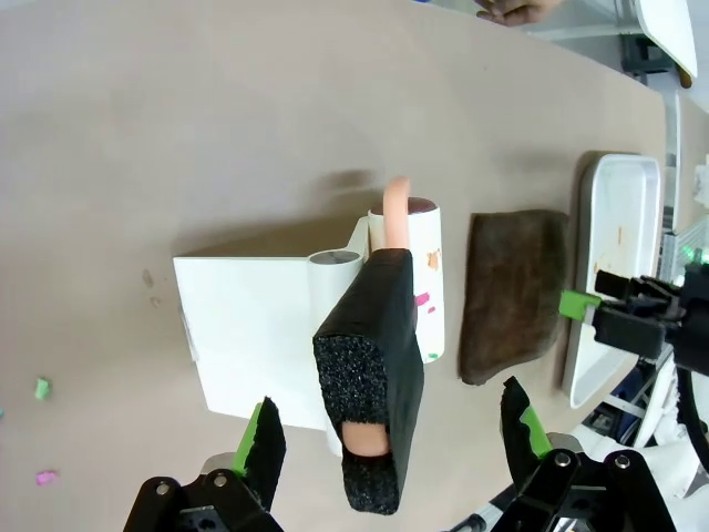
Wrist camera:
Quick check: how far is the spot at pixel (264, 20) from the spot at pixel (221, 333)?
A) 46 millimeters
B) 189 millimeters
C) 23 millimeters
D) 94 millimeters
B
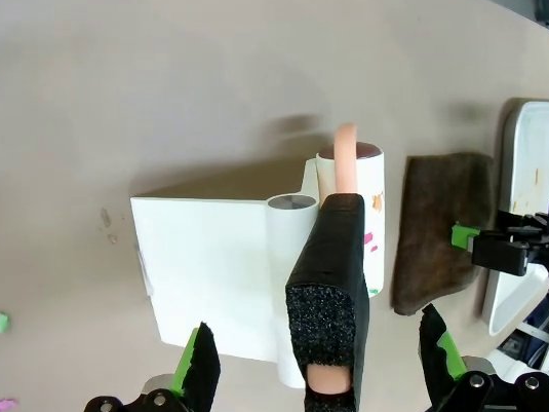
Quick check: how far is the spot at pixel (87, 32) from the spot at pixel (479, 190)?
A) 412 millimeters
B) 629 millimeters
A
